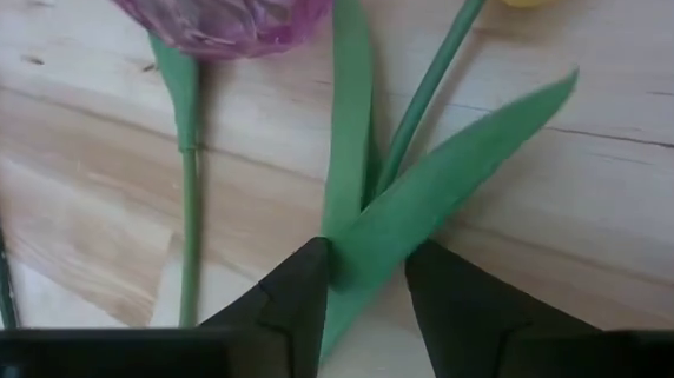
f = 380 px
To reach the bloom @ column 236, row 13, the hand has to go left.
Taken left-right from the claw, the broad green leaf @ column 404, row 216 is located 0.7 cm to the right.
The gripper's remaining advance to be level with the bloom @ column 236, row 13 is 1.1 cm.
